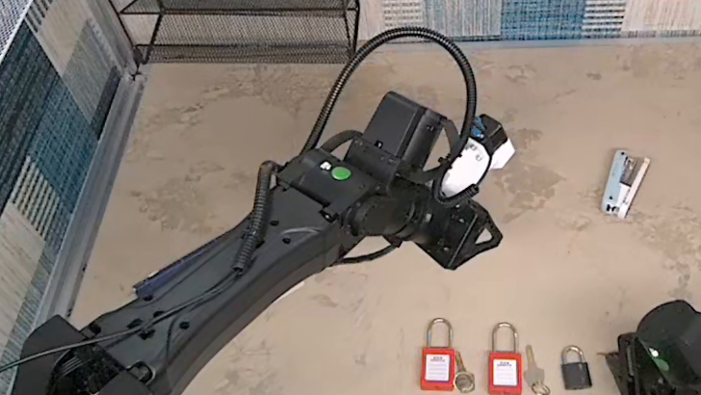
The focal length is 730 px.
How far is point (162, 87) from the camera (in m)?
1.196
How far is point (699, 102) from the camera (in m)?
1.171
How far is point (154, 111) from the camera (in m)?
1.163
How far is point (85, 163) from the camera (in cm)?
113.1
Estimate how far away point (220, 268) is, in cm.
49.9
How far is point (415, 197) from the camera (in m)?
0.681
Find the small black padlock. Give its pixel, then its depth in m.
(577, 374), 0.882 m
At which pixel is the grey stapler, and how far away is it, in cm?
(628, 171), 105.0 cm
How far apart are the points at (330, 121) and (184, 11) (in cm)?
60.9
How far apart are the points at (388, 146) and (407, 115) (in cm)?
3.2
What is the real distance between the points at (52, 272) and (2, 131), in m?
0.224
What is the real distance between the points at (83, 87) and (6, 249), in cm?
29.9
